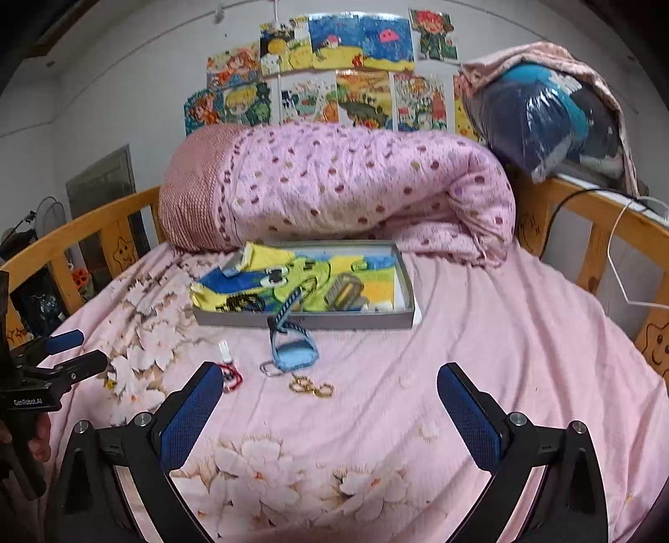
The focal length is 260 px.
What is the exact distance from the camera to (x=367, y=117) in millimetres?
1008

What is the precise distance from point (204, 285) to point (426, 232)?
46.5 cm

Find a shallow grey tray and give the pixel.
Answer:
(301, 320)

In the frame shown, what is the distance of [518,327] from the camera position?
0.958 ft

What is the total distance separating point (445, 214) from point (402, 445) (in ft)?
1.612

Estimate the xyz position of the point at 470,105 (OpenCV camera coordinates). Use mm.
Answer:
(417, -552, 532)

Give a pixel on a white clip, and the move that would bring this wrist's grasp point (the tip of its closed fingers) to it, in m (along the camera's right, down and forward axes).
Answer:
[224,349], offset (-0.148, 0.045, 0.200)

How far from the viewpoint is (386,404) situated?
0.798ft

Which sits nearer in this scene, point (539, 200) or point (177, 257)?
point (539, 200)

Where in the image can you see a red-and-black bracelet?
[231, 378]

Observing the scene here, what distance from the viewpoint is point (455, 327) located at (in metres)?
0.322

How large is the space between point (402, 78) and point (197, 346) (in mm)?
1340

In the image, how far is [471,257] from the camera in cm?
46.3

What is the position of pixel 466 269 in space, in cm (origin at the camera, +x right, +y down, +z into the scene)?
(27.5, -4.4, 46.9)

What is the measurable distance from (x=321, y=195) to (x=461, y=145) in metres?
0.309

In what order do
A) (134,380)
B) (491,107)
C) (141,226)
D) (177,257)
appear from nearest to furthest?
(134,380)
(491,107)
(177,257)
(141,226)

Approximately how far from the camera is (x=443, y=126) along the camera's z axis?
99.4 cm

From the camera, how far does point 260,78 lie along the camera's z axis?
0.898 m

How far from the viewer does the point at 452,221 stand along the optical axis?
1.731 ft

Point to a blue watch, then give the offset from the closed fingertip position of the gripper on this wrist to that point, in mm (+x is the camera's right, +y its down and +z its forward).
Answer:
[292, 351], offset (-47, 39, 182)

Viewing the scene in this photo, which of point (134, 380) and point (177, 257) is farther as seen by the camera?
point (177, 257)
